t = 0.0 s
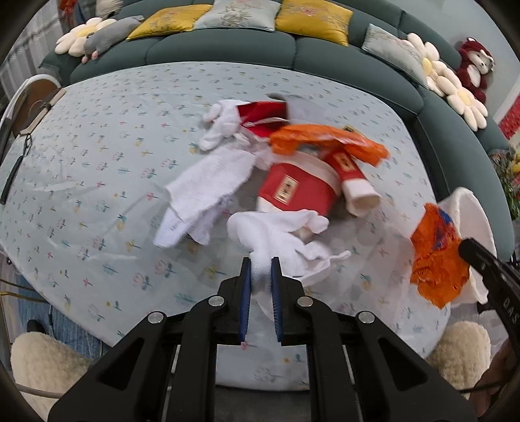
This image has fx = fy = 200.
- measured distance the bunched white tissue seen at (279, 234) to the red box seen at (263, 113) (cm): 17
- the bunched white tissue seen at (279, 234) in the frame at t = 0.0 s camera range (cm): 14
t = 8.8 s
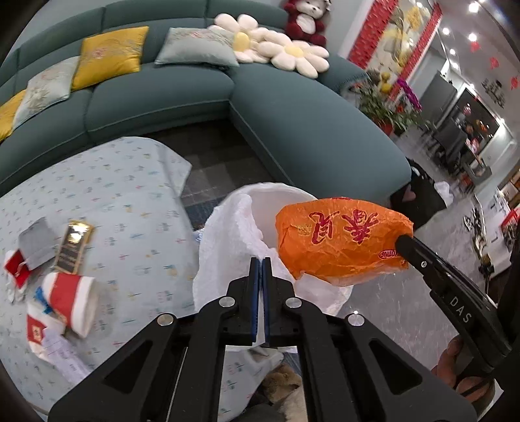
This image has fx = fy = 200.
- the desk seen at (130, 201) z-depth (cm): 30
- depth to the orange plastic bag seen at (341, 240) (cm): 16
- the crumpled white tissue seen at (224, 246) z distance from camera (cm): 15
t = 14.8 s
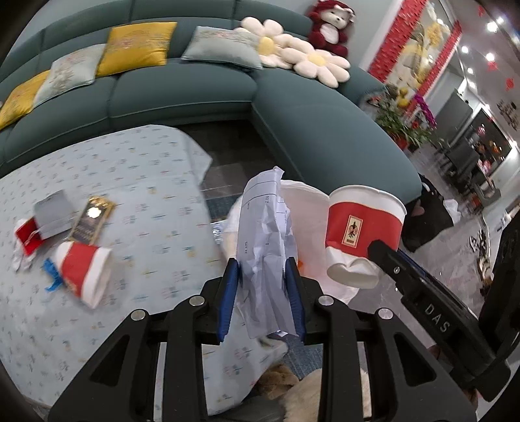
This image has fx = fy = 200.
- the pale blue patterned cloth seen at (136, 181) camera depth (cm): 32
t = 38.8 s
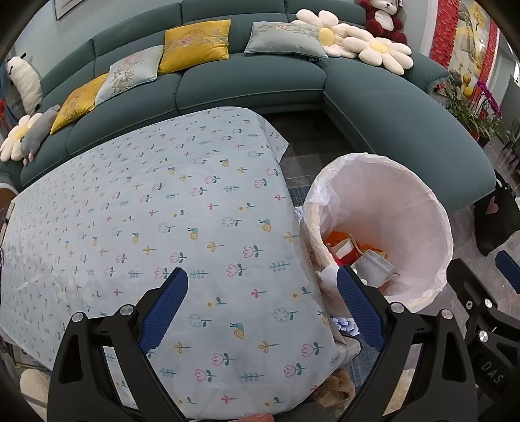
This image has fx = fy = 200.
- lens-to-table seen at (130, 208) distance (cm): 28
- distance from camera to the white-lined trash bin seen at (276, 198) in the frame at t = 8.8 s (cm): 38
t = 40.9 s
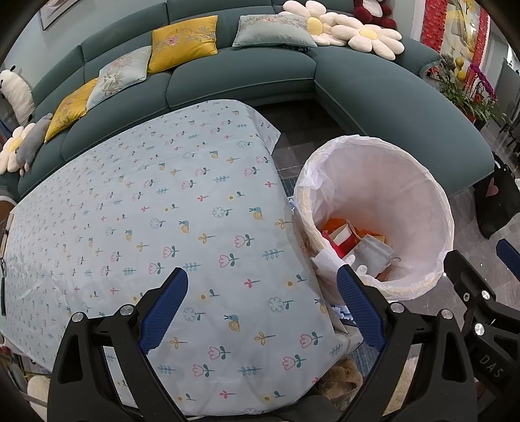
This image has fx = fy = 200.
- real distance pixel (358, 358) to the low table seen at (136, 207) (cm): 73
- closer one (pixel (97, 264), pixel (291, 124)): pixel (97, 264)
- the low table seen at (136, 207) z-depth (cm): 27
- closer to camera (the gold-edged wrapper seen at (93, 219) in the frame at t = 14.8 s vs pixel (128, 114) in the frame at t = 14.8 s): gold-edged wrapper seen at (93, 219) in the frame at t = 14.8 s
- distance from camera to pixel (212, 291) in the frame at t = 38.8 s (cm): 21
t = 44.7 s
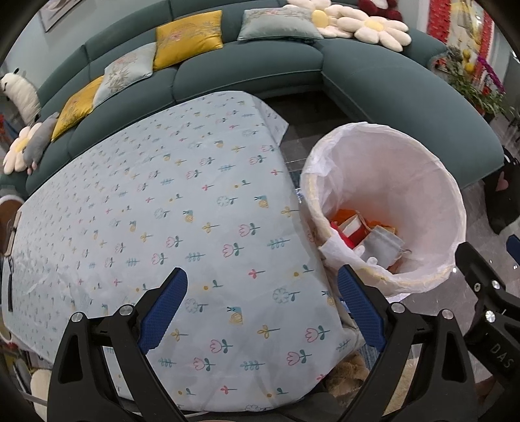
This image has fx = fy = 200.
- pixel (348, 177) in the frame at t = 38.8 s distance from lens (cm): 31
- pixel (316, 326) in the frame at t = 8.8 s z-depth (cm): 6
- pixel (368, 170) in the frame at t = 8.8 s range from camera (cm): 63
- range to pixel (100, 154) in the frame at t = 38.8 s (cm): 39
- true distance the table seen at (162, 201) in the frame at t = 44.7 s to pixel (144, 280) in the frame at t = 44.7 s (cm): 12
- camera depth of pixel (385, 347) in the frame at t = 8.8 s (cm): 5
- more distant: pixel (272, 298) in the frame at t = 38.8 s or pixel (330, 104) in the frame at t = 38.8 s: pixel (330, 104) in the frame at t = 38.8 s
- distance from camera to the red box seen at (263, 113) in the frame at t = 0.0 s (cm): 24
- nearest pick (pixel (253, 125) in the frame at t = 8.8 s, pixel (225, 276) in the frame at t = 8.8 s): pixel (225, 276) in the frame at t = 8.8 s
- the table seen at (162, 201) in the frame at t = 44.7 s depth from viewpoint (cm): 27
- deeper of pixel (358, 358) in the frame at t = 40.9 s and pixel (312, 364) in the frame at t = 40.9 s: pixel (358, 358) in the frame at t = 40.9 s
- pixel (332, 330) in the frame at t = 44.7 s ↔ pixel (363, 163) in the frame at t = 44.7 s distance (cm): 28
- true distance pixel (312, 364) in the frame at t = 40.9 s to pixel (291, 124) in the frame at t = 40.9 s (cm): 111
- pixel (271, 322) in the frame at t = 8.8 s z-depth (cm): 7
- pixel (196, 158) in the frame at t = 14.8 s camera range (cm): 51
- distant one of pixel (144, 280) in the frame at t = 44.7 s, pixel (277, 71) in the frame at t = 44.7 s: pixel (277, 71) in the frame at t = 44.7 s
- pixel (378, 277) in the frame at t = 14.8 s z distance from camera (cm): 15
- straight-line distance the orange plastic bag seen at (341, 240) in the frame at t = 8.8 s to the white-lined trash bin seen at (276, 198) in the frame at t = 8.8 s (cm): 22
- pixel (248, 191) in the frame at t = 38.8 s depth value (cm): 29
